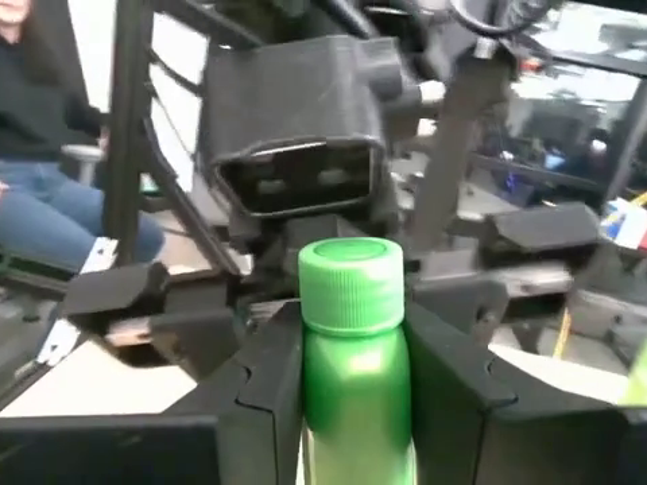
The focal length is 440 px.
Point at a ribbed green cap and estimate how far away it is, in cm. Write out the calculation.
Location: (347, 291)
Endpoints: (298, 286), (403, 286)
Size in pixels = 403 - 298 = 105 px
Physical size ≈ 2.1 cm
Distance from the camera = focal length · physical size / size in pixels = 440 · 2.1 / 105 = 8.8 cm
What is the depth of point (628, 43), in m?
3.033
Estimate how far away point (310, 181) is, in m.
0.135
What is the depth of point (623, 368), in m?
2.436
